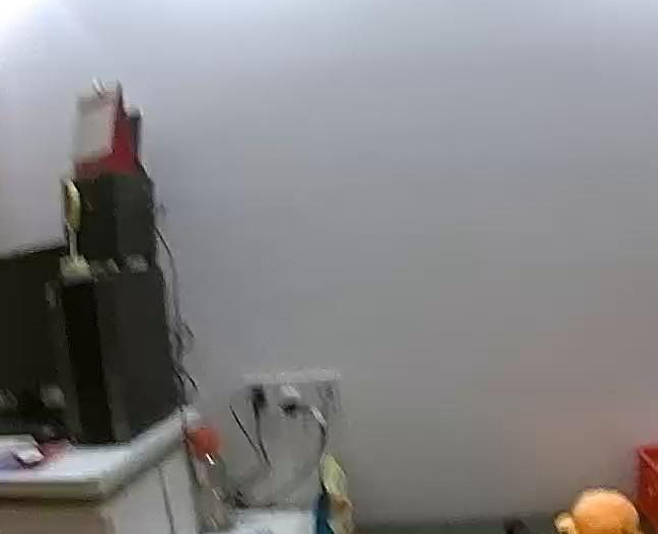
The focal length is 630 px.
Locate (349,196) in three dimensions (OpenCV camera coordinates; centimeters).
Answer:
(4.6, -17.1, 150.4)

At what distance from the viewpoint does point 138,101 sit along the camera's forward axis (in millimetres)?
1606

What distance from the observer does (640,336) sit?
138.0 cm

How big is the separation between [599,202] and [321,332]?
0.745 meters

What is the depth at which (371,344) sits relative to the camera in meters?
1.491

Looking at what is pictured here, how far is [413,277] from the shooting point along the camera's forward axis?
1.476 meters

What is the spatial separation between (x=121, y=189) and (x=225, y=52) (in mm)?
483

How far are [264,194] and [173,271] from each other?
0.993 feet

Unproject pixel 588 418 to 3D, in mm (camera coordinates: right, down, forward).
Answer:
(631, 363, 1398)

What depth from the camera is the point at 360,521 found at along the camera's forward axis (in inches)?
58.70

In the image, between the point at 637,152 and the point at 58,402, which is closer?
the point at 637,152

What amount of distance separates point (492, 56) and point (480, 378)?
79.7 centimetres

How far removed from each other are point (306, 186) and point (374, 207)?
174 millimetres

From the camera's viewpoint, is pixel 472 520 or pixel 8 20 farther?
pixel 8 20

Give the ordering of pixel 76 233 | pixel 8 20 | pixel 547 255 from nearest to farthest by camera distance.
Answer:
pixel 76 233, pixel 547 255, pixel 8 20

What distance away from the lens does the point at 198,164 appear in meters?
1.571

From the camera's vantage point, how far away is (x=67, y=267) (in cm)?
127.3

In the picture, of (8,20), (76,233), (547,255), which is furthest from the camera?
(8,20)

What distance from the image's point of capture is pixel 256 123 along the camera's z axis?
1546 mm

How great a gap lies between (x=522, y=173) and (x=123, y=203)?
0.919m

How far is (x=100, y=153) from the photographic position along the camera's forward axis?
1340 millimetres

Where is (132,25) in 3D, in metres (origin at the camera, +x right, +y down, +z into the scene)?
(-0.569, -0.691, 1.618)

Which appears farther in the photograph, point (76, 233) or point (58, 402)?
point (58, 402)
